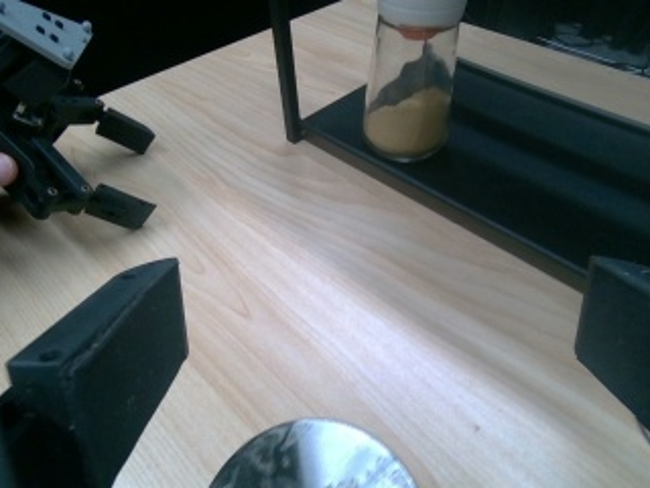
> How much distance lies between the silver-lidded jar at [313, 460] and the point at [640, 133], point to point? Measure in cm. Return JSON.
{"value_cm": 38.1}
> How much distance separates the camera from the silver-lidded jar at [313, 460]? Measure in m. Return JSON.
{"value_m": 0.107}
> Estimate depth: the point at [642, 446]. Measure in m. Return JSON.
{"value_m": 0.199}
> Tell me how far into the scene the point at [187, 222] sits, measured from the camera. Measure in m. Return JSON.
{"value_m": 0.304}
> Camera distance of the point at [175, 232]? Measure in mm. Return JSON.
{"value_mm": 297}
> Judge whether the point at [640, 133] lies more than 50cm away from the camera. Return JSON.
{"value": false}
